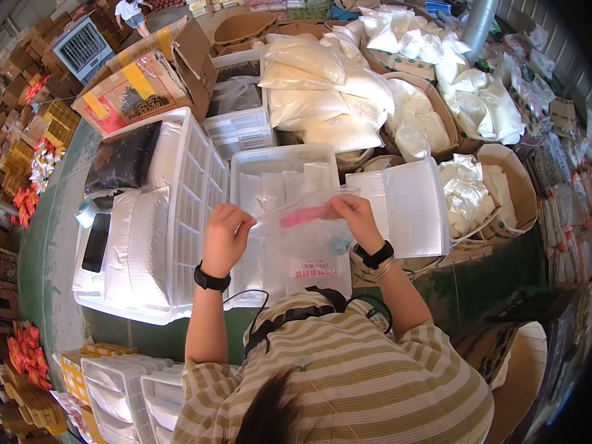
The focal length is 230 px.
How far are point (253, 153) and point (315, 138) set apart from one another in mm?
270

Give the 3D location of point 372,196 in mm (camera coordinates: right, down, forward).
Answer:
(339, -111, 958)

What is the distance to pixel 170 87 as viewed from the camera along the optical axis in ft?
1.784

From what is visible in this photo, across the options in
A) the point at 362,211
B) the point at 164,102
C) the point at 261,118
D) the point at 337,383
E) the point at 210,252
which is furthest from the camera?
the point at 261,118

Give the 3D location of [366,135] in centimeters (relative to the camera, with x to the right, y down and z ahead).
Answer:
(31.4, -37.0, 90.8)

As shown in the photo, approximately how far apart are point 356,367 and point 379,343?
5.4cm

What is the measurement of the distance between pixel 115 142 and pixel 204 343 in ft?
1.892

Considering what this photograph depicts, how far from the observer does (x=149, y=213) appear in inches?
16.47

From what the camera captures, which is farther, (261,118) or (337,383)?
(261,118)

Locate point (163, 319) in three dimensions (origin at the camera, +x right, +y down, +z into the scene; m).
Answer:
(-0.280, 0.215, 0.399)

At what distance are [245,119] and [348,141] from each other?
16.90 inches

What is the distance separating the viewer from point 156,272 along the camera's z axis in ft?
1.285

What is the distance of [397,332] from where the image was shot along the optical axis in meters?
0.355

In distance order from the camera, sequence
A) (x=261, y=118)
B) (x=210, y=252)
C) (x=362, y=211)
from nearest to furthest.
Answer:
(x=210, y=252), (x=362, y=211), (x=261, y=118)

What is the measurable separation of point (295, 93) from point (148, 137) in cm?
56.0

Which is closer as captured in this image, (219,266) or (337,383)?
(337,383)

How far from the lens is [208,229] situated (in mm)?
340

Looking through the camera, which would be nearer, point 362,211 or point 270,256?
point 362,211

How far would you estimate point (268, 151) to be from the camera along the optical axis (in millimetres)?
886

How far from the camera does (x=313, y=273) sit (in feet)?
2.234

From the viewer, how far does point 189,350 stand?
320 millimetres

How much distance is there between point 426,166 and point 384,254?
0.629 m

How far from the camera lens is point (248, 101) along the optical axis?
812 millimetres
